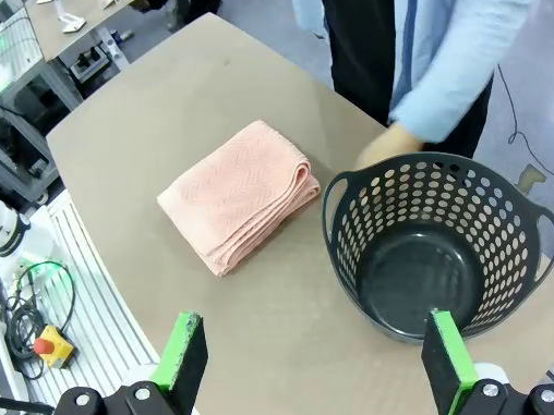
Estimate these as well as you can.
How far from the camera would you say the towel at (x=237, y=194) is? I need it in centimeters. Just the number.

67.6

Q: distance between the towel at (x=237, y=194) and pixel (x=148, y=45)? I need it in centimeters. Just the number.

233.1

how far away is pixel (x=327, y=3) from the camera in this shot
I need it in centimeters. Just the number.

66.3

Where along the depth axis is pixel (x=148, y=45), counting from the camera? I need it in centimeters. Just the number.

253.4

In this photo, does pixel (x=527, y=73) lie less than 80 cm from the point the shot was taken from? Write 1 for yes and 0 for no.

0

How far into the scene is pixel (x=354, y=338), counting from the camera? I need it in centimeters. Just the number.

57.3

